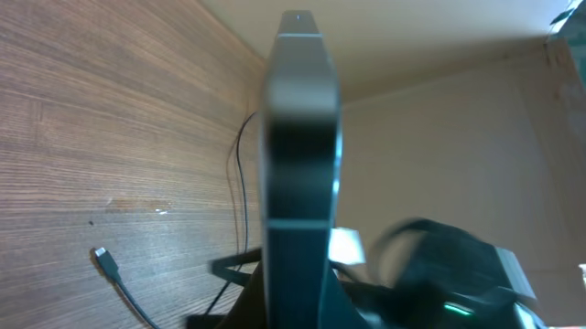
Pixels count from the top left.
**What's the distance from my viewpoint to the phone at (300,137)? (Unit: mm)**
45

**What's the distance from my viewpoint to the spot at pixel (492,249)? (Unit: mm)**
199

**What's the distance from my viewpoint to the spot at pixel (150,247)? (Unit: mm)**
353

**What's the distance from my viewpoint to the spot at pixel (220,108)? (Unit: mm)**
541

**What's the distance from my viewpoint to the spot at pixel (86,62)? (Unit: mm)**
323

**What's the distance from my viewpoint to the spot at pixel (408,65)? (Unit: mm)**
906

